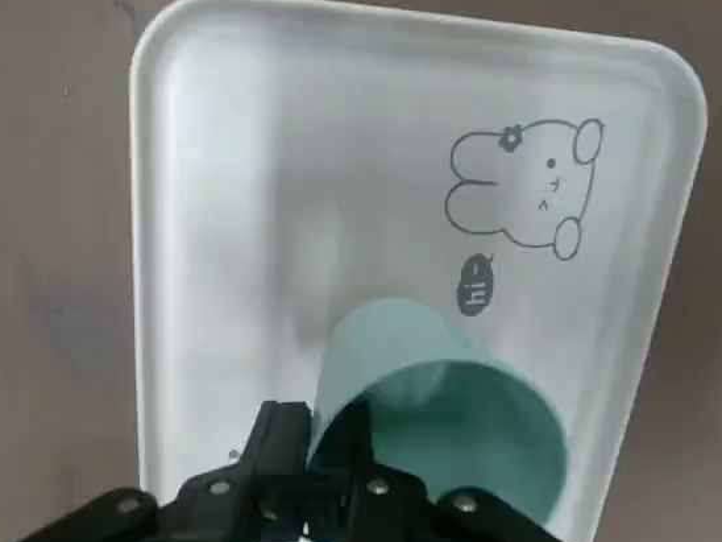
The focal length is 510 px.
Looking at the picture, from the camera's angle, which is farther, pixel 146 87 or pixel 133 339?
pixel 133 339

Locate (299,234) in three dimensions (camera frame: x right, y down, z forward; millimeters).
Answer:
(-25, -15, 208)

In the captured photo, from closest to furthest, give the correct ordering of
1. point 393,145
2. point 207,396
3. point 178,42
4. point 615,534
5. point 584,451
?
1. point 178,42
2. point 393,145
3. point 207,396
4. point 584,451
5. point 615,534

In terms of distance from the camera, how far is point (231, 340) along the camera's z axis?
0.713 ft

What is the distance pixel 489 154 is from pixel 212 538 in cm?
17.2

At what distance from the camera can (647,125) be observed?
21.1 cm

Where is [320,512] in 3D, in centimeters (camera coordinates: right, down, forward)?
(-0.9, 5.4, 11.3)

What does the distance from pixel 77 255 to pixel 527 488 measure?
0.613 ft

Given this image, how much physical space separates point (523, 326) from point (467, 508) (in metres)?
0.146

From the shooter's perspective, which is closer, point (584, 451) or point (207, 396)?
point (207, 396)

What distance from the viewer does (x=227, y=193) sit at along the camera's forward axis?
19.9 cm

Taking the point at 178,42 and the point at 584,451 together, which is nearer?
the point at 178,42

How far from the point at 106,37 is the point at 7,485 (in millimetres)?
202

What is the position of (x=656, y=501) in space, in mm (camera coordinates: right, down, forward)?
(157, 122, 272)

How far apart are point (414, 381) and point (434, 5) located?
5.84 inches

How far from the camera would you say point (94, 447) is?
0.746 feet

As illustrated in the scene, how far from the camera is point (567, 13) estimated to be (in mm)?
197

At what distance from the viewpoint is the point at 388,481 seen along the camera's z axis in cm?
10.4

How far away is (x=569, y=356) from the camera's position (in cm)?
23.9

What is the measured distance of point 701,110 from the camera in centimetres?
20.4

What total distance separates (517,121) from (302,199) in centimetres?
9.2

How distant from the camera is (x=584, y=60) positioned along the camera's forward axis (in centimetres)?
19.9

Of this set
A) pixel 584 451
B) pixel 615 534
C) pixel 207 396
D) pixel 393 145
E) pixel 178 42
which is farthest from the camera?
pixel 615 534
